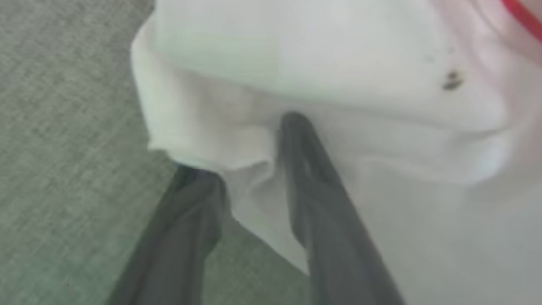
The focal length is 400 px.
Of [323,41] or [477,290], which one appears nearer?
[323,41]

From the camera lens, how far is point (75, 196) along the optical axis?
94 millimetres

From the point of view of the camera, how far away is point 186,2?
0.075m

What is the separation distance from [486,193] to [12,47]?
0.113 metres

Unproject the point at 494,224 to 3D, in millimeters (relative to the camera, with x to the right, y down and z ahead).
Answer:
(53, 17, 98)

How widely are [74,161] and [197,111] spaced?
0.032 metres

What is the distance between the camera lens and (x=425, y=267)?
101 mm

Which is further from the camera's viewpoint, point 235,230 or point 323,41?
point 235,230

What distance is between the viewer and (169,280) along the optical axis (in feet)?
0.220

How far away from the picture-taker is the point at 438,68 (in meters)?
0.077

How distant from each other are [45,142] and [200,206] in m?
0.041

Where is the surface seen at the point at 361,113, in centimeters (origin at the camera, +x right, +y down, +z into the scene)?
(1.9, -0.8, 8.4)

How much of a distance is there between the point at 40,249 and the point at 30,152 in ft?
0.075

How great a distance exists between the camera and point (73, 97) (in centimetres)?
8.9

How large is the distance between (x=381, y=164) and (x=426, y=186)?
0.012 m

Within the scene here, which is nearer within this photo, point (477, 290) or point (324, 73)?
point (324, 73)

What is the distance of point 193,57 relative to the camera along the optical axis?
0.253 ft

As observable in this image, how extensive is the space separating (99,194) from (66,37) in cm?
3.6

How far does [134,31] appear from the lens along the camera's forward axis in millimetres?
86

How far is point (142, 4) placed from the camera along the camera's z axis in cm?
8.5

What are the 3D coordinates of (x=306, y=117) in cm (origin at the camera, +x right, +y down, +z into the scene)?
(0.8, -0.8, 8.8)
